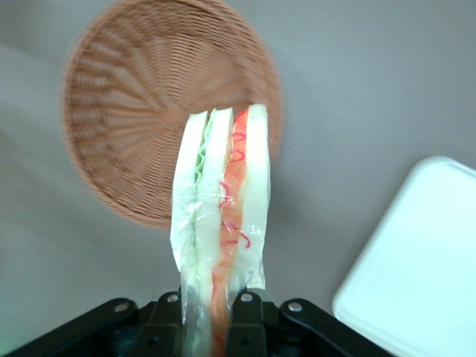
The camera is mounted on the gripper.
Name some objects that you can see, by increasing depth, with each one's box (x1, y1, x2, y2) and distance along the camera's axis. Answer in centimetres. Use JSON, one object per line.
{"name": "white plastic tray", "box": [333, 157, 476, 357], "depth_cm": 39.6}
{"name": "brown wicker basket", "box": [63, 0, 283, 229], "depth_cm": 40.8}

